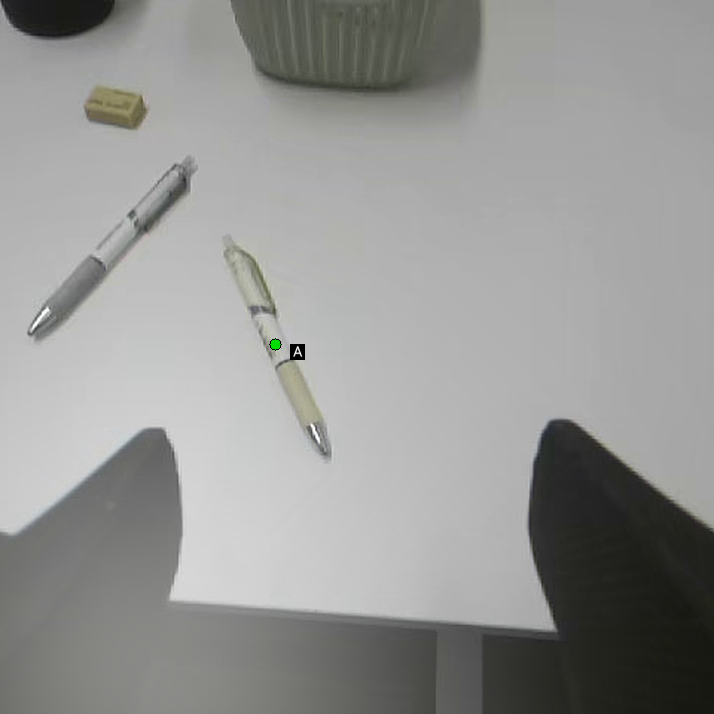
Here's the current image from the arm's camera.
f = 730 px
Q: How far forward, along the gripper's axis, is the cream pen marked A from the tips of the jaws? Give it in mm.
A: 249 millimeters
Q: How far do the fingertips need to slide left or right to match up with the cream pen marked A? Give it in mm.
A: left: 40 millimeters
